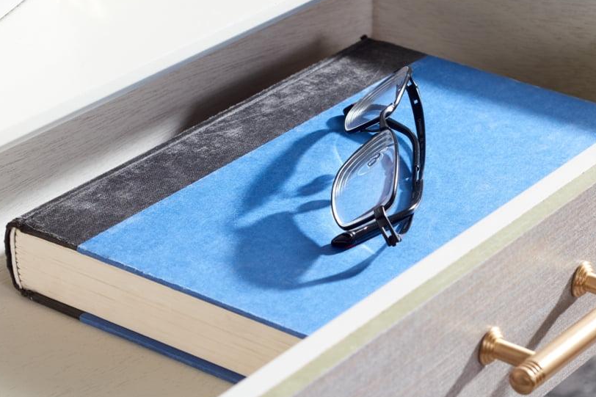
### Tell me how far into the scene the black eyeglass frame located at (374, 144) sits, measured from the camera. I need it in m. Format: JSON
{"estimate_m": 0.934}

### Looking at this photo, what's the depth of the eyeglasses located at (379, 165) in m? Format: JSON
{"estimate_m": 0.932}

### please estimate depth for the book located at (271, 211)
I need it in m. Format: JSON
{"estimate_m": 0.931}

